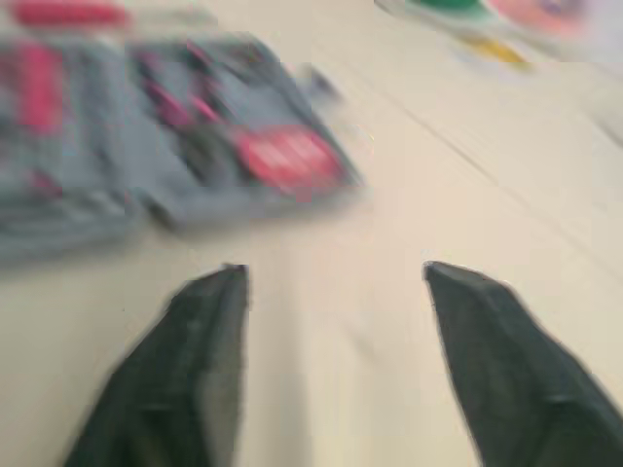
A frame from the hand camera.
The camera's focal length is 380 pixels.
Depth of the spot at pixel (517,365) from the viewer in cm?
6.1
So how far away from us is the spot at pixel (220,90) in this picture in cm?
28.9
Can you tell how far the spot at pixel (208,109) is from the camera in cm?
26.8
At what distance from the camera does the spot at pixel (274,92) appear in cm?
30.6
How far back from the lens is the spot at pixel (45,204) in cm?
19.5
